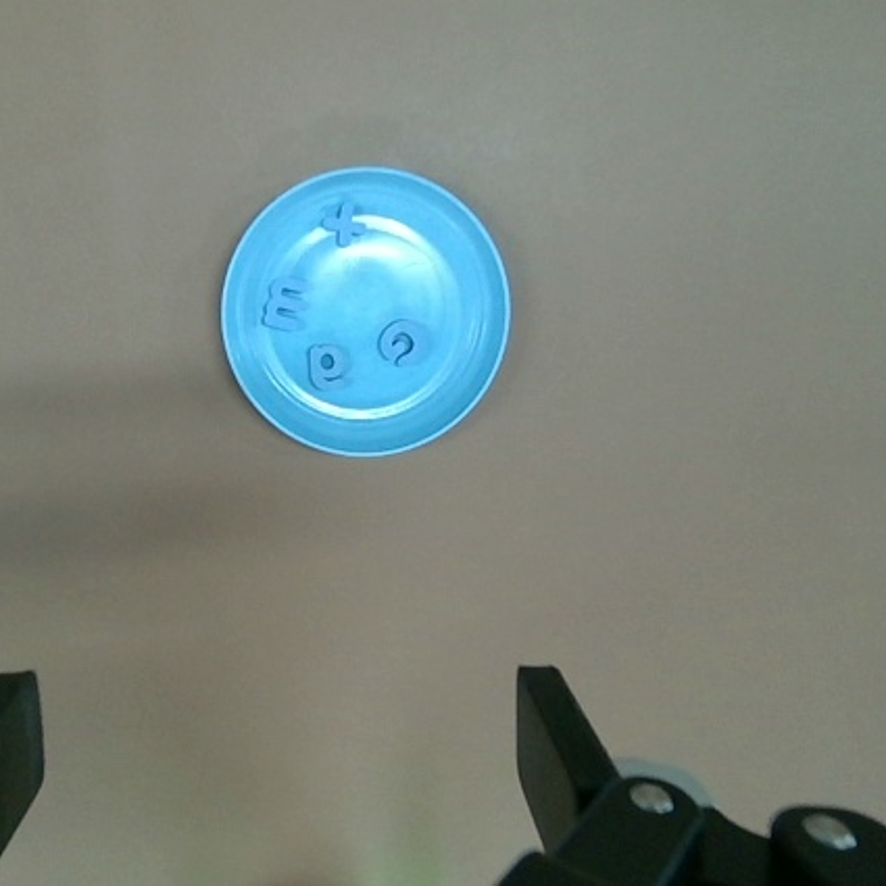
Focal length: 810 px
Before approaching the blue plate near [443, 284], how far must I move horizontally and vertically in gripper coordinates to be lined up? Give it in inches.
right by 4, up by 3
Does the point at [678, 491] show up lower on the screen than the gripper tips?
no
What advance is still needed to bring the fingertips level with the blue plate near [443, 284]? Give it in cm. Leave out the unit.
41
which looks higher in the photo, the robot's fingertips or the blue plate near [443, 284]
the blue plate near [443, 284]
